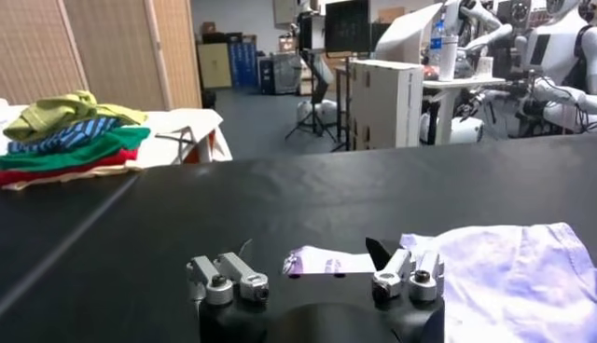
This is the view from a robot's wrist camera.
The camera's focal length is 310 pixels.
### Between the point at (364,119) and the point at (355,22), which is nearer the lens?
the point at (364,119)

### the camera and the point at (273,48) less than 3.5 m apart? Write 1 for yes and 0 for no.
0

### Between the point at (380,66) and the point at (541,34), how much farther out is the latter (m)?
0.34 m

